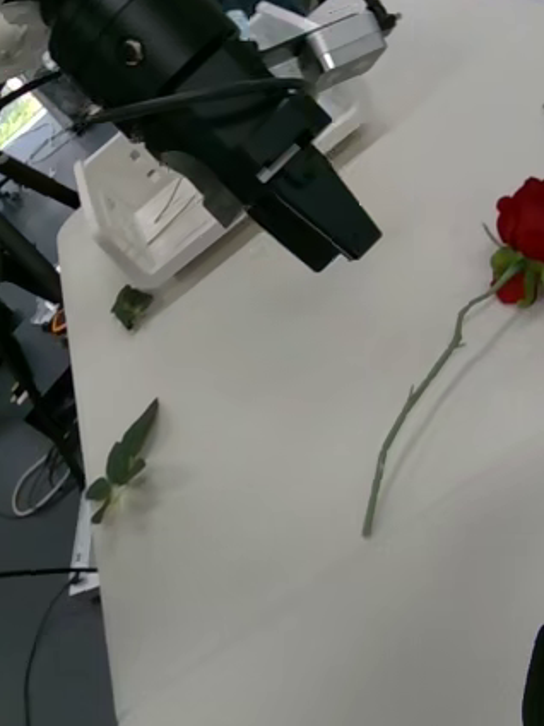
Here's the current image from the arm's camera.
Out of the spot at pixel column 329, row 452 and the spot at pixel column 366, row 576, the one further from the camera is the spot at pixel column 329, row 452.
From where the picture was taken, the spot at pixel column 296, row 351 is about 657 mm away.
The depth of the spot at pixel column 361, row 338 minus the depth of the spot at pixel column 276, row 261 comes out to -139 mm.
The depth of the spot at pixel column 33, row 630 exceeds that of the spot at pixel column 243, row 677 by 1217 mm.
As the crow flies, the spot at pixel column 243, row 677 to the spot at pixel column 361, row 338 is 296 mm.
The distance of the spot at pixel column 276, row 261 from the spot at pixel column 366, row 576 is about 384 mm.
